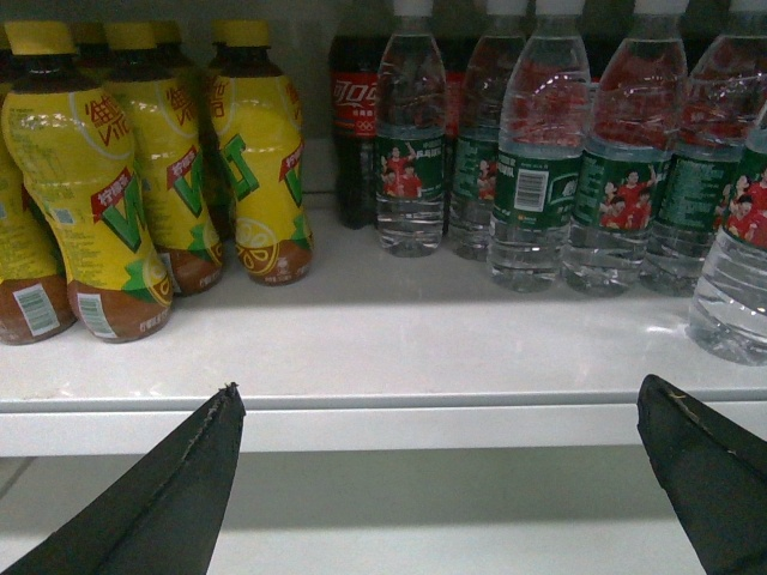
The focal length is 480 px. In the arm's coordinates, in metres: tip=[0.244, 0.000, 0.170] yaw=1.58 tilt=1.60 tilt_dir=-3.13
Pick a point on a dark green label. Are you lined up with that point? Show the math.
Dark green label: pixel (536, 188)
Going straight down, the gripper lands: below the image
Error right in the image ≈ 0.100 m
Error up in the image ≈ 0.276 m
Image right, in the arm's axes = (cos(yaw), sin(yaw)) = (cos(1.58), sin(1.58)) = (-0.009, 1.000)
Image up, in the arm's axes = (-sin(yaw), cos(yaw)) = (-1.000, -0.009)
Move = error right × image right + error up × image up = 0.100 × (-0.009, 1.000) + 0.276 × (-1.000, -0.009) = (-0.277, 0.098) m
Goal = tip + move = (0.244, 0.000) + (-0.277, 0.098) = (-0.033, 0.098) m
Length of the move = √((-0.277)² + 0.098²) = 0.294 m
Lined up (within 0.02 m)? 0.294 ≥ 0.02, so no
